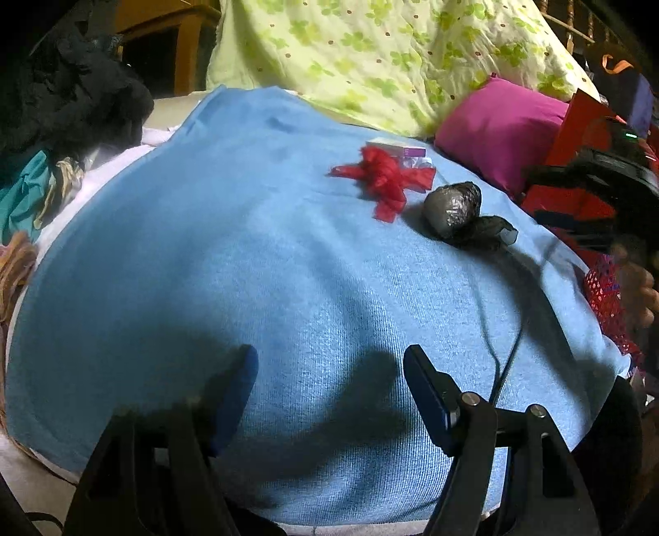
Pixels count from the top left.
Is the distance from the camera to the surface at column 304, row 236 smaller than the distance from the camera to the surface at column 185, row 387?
no
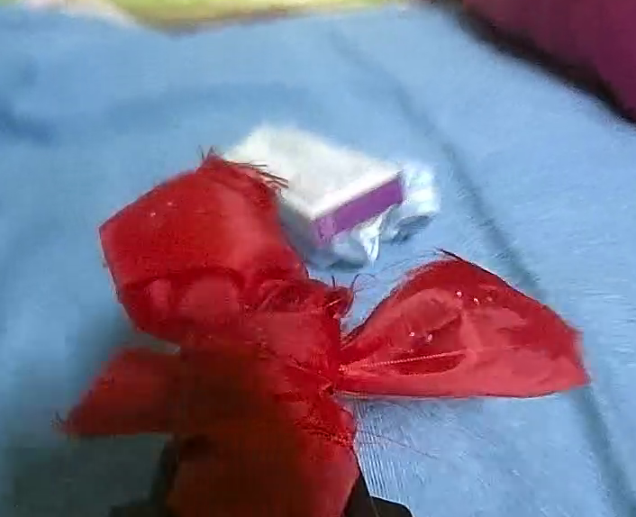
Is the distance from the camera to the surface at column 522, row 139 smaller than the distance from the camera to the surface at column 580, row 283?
no
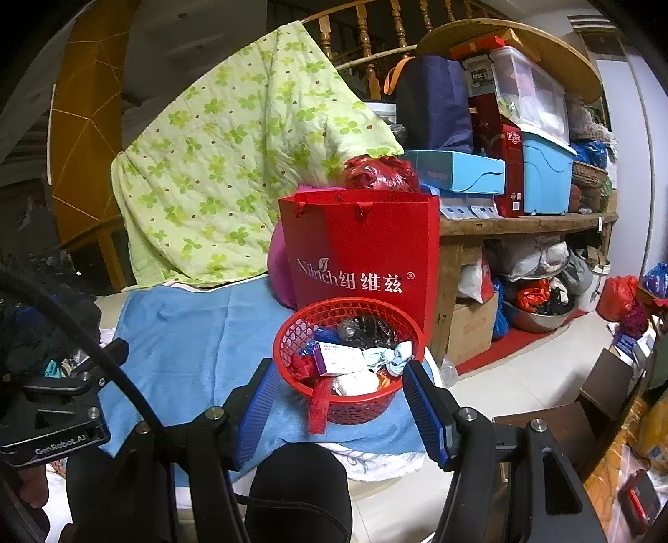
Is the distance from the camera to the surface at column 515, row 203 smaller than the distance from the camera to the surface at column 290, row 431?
no
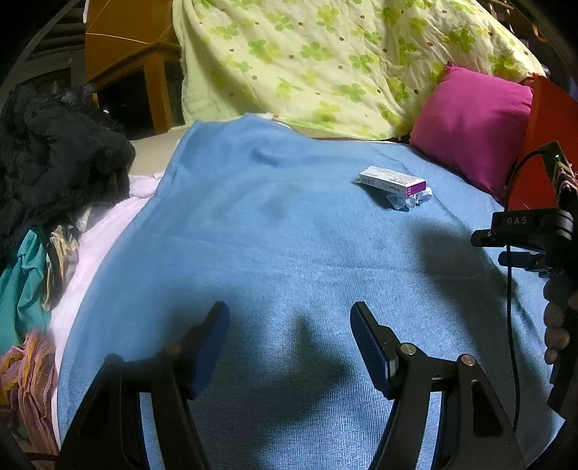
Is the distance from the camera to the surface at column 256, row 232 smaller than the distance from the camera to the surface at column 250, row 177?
yes
